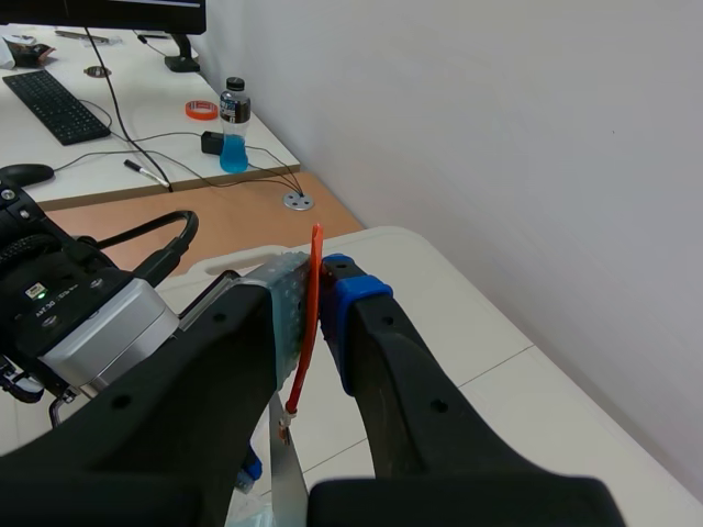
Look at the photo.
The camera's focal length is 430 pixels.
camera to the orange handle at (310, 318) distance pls approx. 123 mm
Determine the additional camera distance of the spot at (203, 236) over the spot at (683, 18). approx. 439 mm
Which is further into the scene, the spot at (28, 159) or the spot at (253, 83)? the spot at (253, 83)
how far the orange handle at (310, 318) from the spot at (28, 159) approx. 1116 mm
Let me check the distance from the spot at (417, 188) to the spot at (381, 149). approx. 127 mm
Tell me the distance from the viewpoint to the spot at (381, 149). approx. 908 mm
